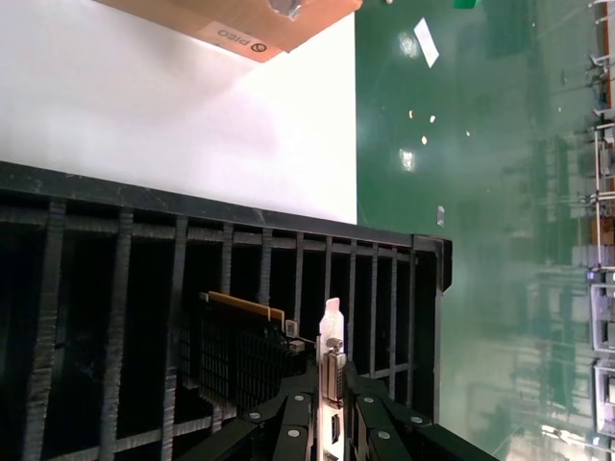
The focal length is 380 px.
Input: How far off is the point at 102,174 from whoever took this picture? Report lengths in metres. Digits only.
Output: 0.355
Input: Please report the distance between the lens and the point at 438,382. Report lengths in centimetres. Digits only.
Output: 46.6
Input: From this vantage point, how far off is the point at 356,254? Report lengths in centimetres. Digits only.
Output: 40.8
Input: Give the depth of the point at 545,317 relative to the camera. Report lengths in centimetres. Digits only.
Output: 380.1
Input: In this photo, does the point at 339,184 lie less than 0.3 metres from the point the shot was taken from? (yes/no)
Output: no
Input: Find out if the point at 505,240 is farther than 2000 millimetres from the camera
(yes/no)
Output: yes
